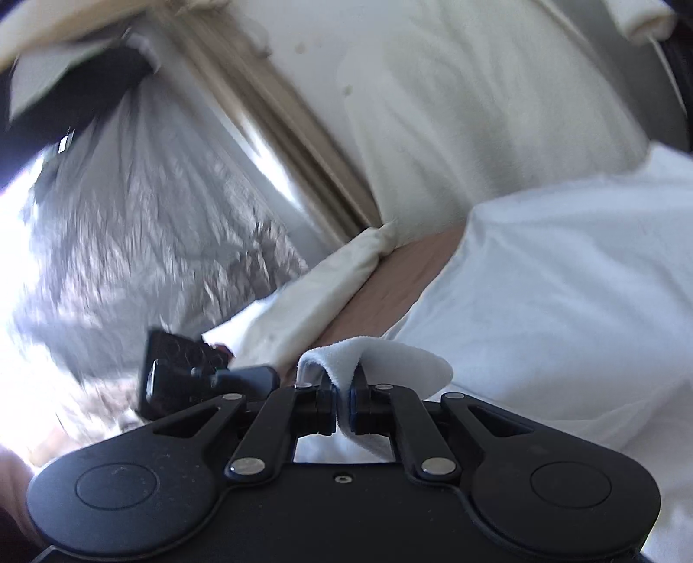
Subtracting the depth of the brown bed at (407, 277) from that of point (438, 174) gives fourteen centimetres.
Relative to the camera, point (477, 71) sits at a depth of fifty-six centimetres.
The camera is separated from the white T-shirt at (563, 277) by twenty-eight centimetres.
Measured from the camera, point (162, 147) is one hundred twenty-six centimetres away.
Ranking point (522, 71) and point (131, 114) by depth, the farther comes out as point (131, 114).
